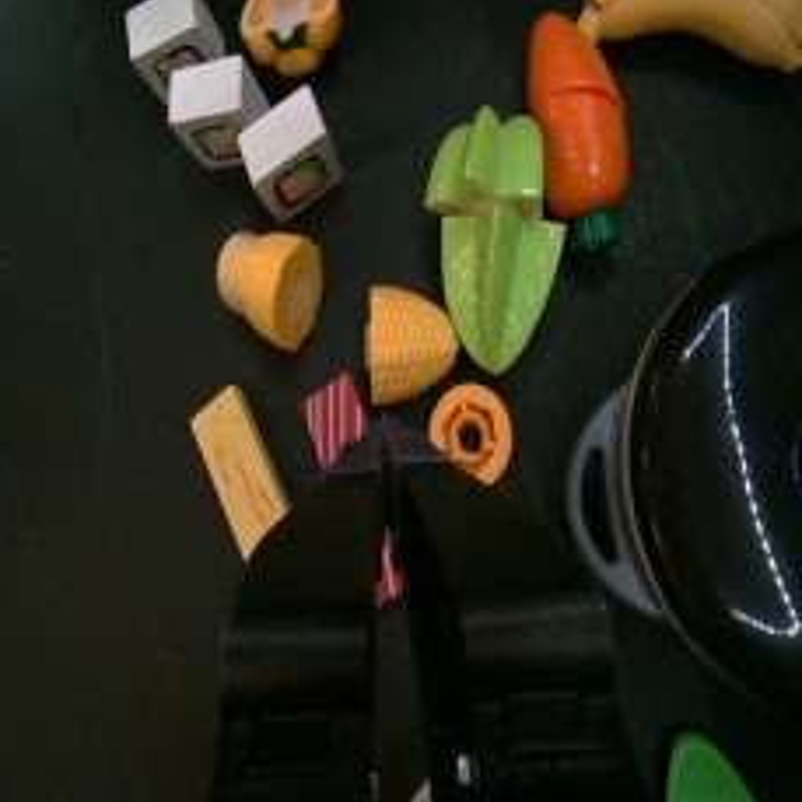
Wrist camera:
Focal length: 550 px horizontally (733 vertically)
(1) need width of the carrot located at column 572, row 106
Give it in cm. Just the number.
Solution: 3.4
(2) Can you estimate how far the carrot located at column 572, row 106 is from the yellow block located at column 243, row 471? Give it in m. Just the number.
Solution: 0.183
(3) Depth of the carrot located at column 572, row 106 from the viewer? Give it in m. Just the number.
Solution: 0.220
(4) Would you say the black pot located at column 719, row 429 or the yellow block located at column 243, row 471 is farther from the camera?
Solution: yellow block
